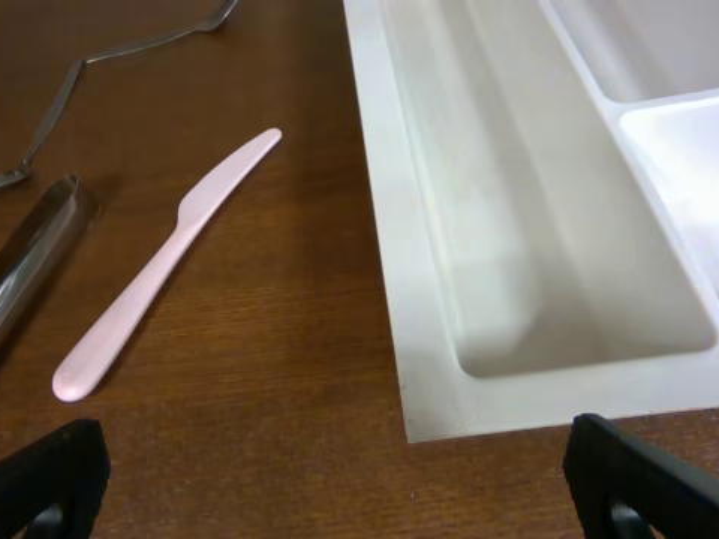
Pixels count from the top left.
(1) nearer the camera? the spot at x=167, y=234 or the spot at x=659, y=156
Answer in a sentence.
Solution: Looking at the spot at x=167, y=234 and the spot at x=659, y=156, what sits nearer the lens is the spot at x=659, y=156.
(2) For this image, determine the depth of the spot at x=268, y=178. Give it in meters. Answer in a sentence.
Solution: The camera sees the spot at x=268, y=178 at a depth of 0.262 metres.
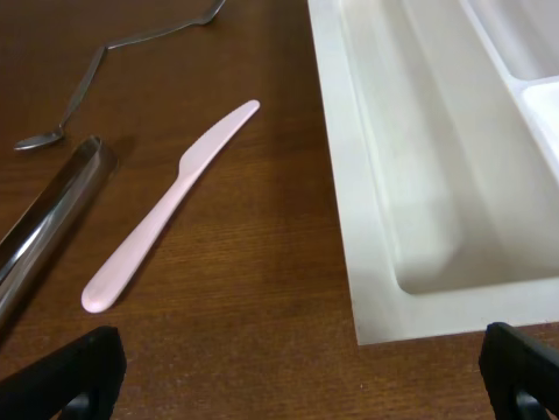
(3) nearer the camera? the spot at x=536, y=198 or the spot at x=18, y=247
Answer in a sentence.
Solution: Looking at the spot at x=536, y=198 and the spot at x=18, y=247, what sits nearer the lens is the spot at x=536, y=198.
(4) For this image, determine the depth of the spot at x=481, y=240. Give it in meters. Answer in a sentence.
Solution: The camera sees the spot at x=481, y=240 at a depth of 0.190 metres.
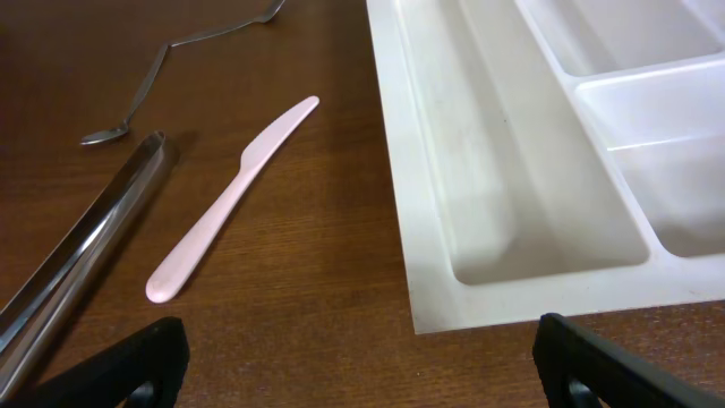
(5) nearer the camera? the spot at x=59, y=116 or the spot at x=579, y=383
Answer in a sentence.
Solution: Looking at the spot at x=59, y=116 and the spot at x=579, y=383, what sits nearer the lens is the spot at x=579, y=383.
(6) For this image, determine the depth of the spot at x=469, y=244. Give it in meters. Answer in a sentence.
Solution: The camera sees the spot at x=469, y=244 at a depth of 0.200 metres.
